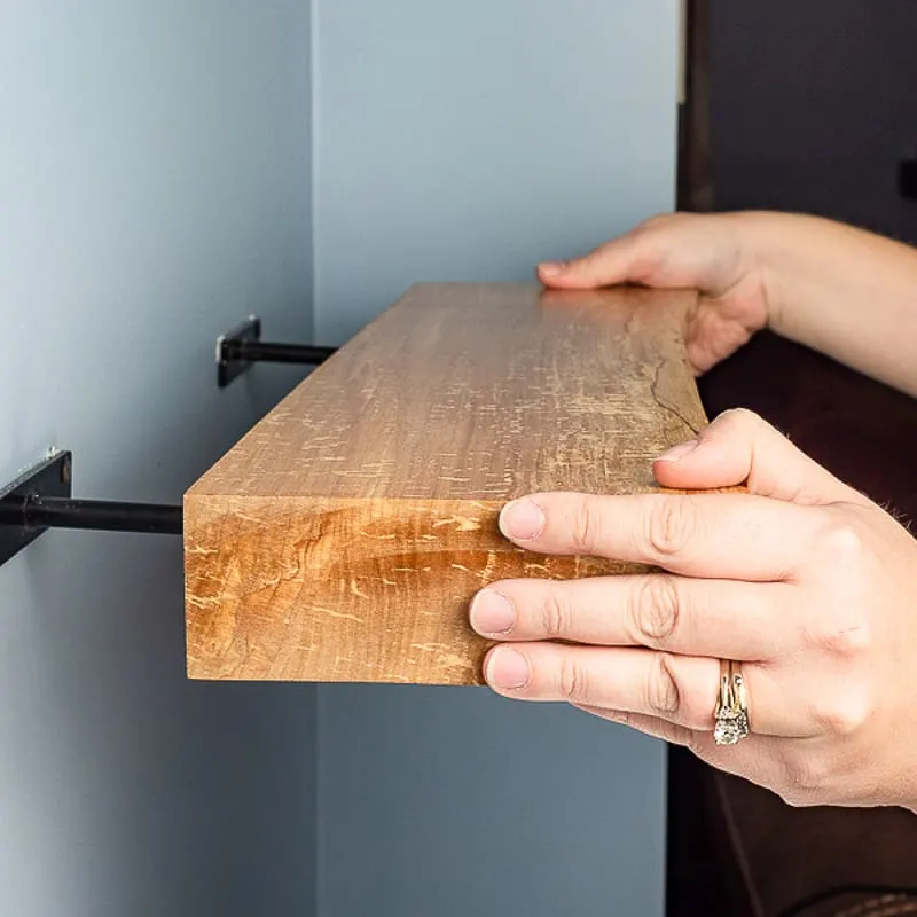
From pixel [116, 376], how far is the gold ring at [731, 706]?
Around 25.6 centimeters.
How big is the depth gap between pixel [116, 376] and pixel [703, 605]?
Around 17.9 centimeters, I think.
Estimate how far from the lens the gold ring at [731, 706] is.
Depth: 51.8 centimeters.
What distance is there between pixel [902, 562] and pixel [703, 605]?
Best guess: 5.9 centimeters.
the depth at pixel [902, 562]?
52.9 centimeters, roughly.
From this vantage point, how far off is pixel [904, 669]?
The depth is 53.0 centimeters.
